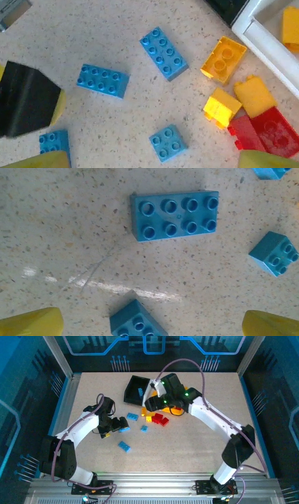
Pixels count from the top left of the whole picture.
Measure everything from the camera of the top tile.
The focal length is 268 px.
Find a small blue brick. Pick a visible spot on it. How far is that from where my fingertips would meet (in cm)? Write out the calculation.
Where the fingertips would meet: pixel (153, 164), depth ~ 9.3 cm
Small blue brick: pixel (168, 143), depth ~ 29.7 cm
Forward = object depth - fingertip depth = 29.7 - 9.3 = 20.4 cm
Right of the fingertips ~ 2.0 cm
Down from the fingertips ~ 5.2 cm
Total distance = sqrt(forward**2 + right**2 + down**2) = sqrt(20.4**2 + 2.0**2 + 5.2**2) = 21.1 cm
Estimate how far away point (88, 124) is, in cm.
35.6
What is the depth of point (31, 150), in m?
0.372
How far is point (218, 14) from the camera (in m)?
0.310
